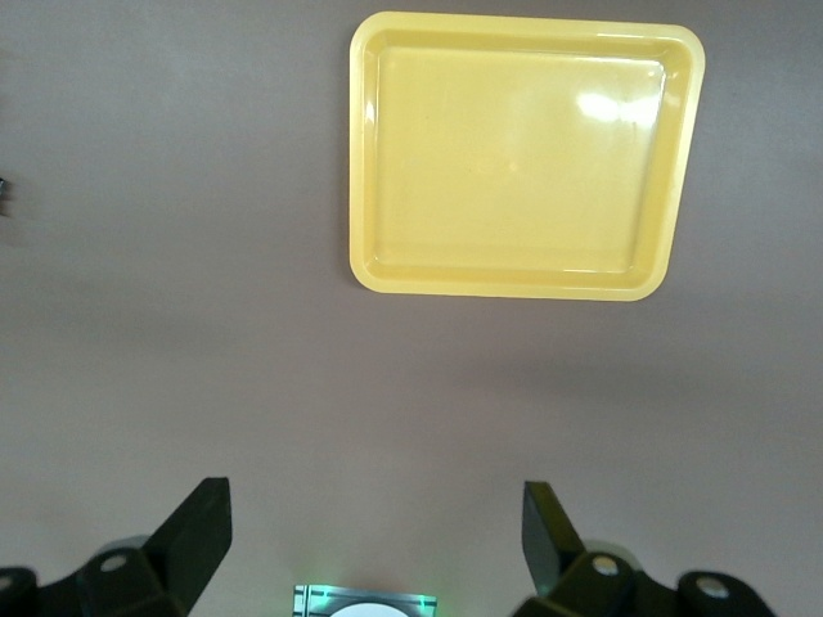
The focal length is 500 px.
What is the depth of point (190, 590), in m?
0.123
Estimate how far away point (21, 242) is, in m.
0.535
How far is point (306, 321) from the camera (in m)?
0.563
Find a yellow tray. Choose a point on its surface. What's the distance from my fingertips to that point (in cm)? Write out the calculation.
Where the fingertips would meet: at (381, 491), depth ~ 16.4 cm
Yellow tray: at (518, 144), depth ~ 50.8 cm
Ahead = object depth - fingertip depth = 50.8 - 16.4 = 34.4 cm
Right of the fingertips ~ 11.7 cm
Down from the fingertips ~ -23.0 cm
Total distance = sqrt(ahead**2 + right**2 + down**2) = sqrt(34.4**2 + 11.7**2 + (-23.0)**2) = 43.0 cm
